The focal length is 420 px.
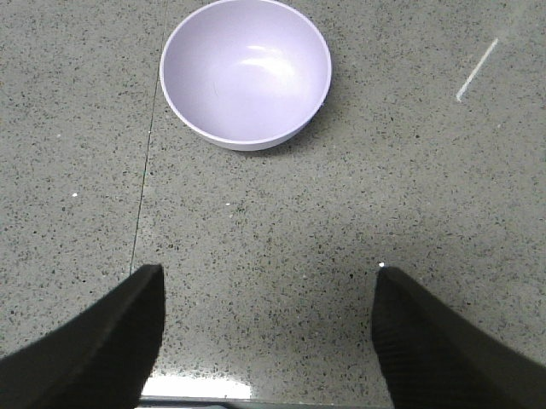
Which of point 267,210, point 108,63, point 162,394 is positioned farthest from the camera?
point 108,63

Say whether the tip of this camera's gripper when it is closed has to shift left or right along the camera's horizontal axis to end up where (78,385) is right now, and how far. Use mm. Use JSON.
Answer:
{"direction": "left", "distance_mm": 31}

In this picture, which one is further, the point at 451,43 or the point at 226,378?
the point at 451,43

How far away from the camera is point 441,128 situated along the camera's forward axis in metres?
0.38

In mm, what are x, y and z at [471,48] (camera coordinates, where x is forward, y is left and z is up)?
(407, -188, 136)

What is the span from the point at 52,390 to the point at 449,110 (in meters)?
0.39

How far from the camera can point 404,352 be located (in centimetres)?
9.7

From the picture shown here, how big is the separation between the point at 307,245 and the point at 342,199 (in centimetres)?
5.0

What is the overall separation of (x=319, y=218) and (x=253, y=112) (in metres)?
0.11

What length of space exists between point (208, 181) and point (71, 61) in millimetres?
180

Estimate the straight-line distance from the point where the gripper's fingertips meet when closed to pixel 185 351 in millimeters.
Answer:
224

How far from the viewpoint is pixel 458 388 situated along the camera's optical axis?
0.07m

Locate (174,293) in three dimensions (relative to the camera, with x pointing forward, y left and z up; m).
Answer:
(0.329, 0.077, -0.080)

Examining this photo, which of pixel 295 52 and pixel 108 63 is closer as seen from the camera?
pixel 295 52

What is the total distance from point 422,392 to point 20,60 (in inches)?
17.37

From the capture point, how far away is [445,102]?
38.7cm

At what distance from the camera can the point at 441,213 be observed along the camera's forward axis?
35.2 cm

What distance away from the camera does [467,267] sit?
33.8cm

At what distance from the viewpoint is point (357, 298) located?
1.079 ft

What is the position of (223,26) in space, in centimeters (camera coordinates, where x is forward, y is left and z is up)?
(36.1, 4.3, 14.0)

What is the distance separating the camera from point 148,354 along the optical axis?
0.339 feet

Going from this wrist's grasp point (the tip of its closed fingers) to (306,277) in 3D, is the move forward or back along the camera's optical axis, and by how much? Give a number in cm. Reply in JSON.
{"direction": "forward", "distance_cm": 21.3}

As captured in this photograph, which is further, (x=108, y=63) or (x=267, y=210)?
(x=108, y=63)

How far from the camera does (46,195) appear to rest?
355mm

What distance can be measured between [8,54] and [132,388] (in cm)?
41.4

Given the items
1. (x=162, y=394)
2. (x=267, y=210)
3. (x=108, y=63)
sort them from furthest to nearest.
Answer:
(x=108, y=63)
(x=267, y=210)
(x=162, y=394)

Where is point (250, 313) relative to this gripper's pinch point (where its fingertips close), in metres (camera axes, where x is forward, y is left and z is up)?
(0.204, 0.018, -0.064)
